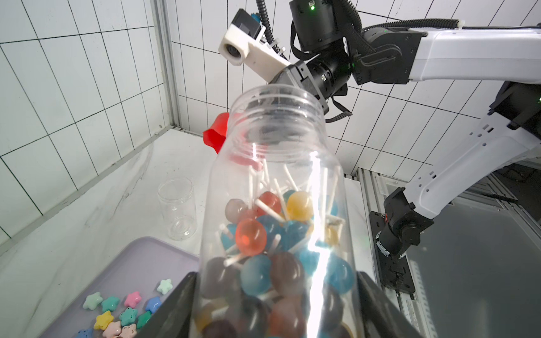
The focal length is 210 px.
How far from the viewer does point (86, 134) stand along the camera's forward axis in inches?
20.08

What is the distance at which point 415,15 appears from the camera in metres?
0.504

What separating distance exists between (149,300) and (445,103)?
837mm

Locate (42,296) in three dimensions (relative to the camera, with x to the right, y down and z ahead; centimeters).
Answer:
(-36.4, 19.0, 34.4)

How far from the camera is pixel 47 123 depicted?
42.6 centimetres

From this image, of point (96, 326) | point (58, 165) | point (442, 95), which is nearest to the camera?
point (96, 326)

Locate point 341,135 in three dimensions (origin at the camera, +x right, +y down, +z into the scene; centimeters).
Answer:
(24.6, -10.7, 71.2)

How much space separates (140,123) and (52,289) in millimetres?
451

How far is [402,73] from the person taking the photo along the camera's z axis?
268mm

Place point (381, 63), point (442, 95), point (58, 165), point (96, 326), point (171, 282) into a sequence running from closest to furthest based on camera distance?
point (381, 63), point (96, 326), point (171, 282), point (58, 165), point (442, 95)

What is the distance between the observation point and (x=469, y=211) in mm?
678

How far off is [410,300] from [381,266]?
7.4 cm

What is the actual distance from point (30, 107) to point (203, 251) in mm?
547

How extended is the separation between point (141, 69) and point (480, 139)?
2.679 ft

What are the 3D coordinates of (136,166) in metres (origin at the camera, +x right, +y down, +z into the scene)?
(-0.378, -0.008, 0.593)

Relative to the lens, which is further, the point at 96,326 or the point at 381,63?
the point at 96,326

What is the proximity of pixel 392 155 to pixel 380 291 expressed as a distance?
2.423 feet

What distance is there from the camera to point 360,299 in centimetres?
8.2

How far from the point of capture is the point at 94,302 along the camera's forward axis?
13.35 inches

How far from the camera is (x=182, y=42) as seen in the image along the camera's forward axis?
668mm

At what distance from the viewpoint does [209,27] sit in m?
0.626

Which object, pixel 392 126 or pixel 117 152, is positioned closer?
pixel 117 152
